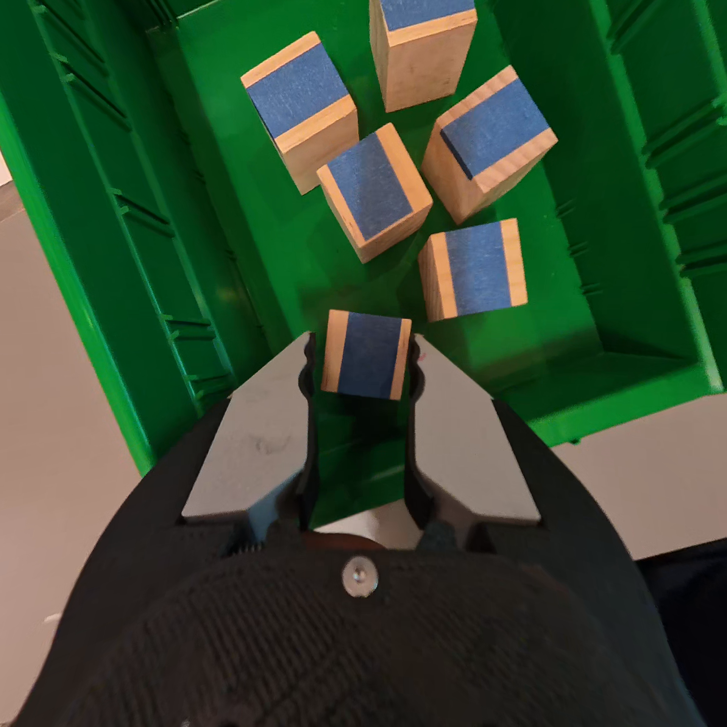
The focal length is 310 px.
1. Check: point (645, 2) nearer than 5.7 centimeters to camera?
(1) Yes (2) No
2
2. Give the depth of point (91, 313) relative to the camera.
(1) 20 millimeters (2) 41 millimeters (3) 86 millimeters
3
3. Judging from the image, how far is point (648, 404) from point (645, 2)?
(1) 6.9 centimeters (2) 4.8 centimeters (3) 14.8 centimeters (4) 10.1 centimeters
3
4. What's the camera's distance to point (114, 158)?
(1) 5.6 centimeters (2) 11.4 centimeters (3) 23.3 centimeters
2
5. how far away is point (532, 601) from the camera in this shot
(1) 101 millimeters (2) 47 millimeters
2
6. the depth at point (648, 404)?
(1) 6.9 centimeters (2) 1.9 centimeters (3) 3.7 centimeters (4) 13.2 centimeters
4
